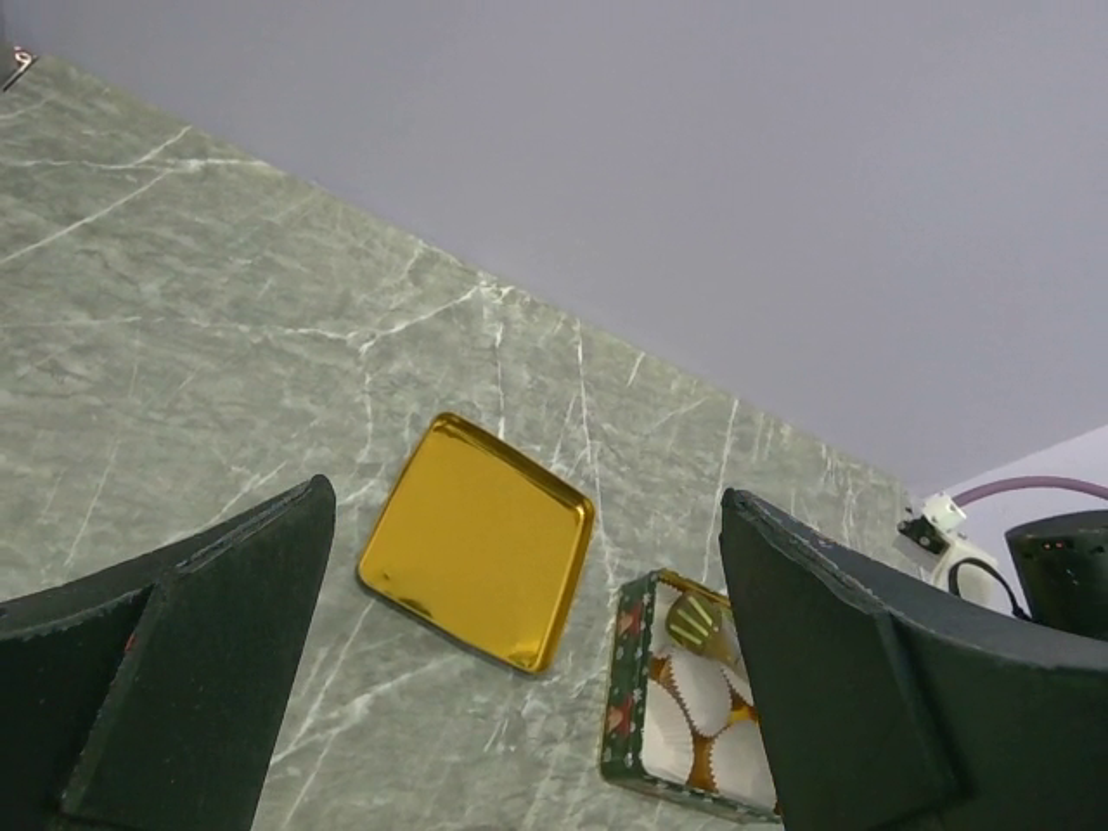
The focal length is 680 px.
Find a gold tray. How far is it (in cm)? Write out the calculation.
Position in the image: (478, 544)
Endpoints: (393, 490), (571, 593)
Size in the image = sqrt((571 - 393)^2 + (593 - 490)^2) = 206 px
Actual size ≈ 17.7 cm
Distance = focal length * actual size / size in the image = 680 * 17.7 / 206 = 58.4 cm
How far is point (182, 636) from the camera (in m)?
0.09
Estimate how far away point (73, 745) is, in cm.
7.0
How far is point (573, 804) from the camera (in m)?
0.51
